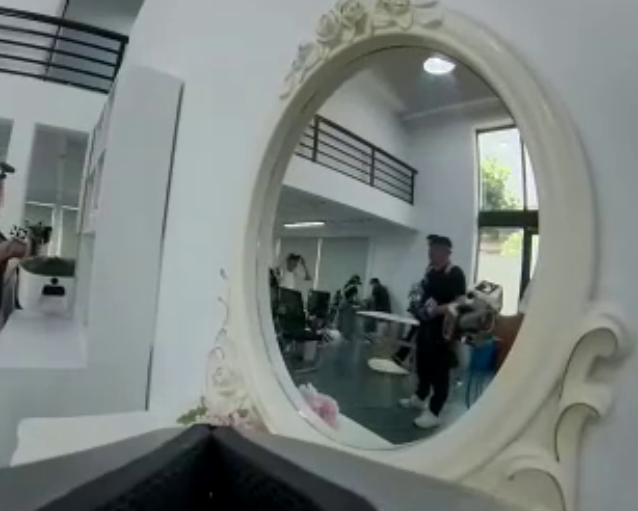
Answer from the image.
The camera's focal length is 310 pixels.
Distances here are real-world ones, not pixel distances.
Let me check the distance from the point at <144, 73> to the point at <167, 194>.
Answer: 48 cm
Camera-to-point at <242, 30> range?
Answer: 75 cm
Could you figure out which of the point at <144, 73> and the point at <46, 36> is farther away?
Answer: the point at <46, 36>
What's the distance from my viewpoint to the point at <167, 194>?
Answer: 105 cm
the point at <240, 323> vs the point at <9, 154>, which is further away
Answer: the point at <9, 154>
